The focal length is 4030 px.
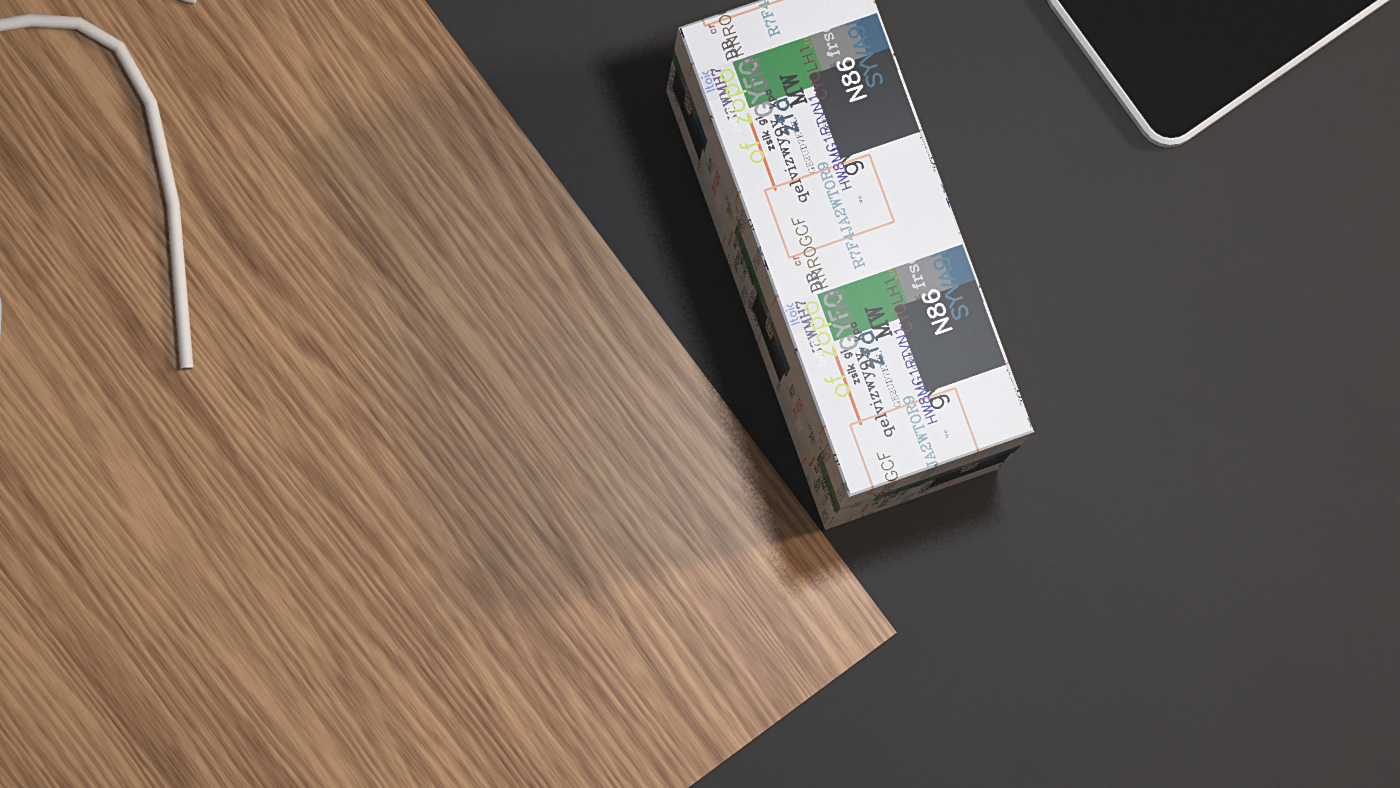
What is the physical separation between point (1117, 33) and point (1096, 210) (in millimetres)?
63

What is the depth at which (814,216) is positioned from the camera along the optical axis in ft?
4.300

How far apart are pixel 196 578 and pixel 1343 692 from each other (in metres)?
0.397

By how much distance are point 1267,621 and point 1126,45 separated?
0.208 m

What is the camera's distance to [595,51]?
1414mm

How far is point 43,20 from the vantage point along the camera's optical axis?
140.0 cm

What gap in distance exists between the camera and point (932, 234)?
1.312 metres

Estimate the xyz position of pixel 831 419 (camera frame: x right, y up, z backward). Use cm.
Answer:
(4.2, -0.8, -130.1)

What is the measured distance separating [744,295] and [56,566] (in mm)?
253

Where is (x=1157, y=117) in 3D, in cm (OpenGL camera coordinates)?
(16.0, 9.7, -141.3)

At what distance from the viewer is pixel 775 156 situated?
1.313 m

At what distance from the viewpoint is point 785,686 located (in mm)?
1384

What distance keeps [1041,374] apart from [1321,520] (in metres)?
0.110

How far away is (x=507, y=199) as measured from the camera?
4.605 ft

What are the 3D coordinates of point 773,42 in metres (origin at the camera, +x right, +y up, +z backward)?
(0.024, 0.115, -1.318)

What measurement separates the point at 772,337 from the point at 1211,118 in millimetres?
184

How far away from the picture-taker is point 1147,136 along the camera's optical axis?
4.645 feet

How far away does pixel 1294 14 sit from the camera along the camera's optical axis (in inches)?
55.93
